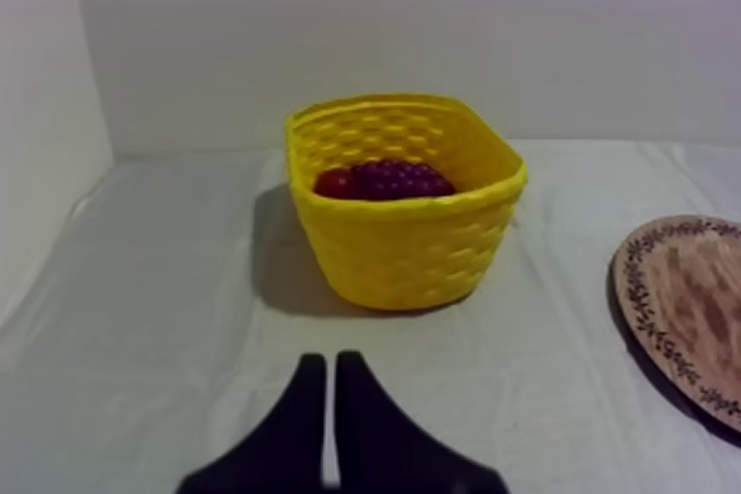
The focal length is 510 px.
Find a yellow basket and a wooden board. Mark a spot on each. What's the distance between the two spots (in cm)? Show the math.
Yellow basket: pixel (409, 250), depth ≈ 37.6 cm
Wooden board: pixel (698, 309), depth ≈ 36.9 cm
Difference in the image plane ≈ 28.8 cm
Depth difference = 37.6 − 36.9 = 0.7 cm
Total distance = √(difference in the image plane² + depth difference²) = √(28.8² + 0.7²) = 28.8 cm
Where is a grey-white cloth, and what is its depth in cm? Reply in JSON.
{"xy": [139, 329], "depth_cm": 43.9}
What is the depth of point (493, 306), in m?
0.414
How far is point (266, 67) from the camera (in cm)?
66.3
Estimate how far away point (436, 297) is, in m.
0.413
